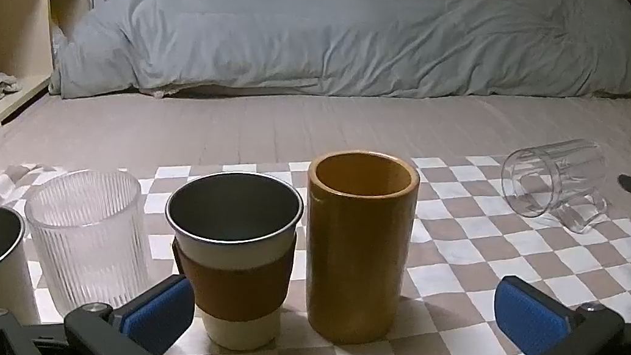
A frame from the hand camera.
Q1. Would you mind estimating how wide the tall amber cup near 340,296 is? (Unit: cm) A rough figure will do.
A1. 6 cm

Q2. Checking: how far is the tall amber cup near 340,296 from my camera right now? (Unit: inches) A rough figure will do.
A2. 11 in

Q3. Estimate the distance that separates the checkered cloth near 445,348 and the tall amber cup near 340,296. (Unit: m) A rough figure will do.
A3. 0.09 m

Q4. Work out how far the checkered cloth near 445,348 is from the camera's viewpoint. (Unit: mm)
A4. 303 mm

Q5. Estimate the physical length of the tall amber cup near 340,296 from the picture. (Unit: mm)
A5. 133 mm

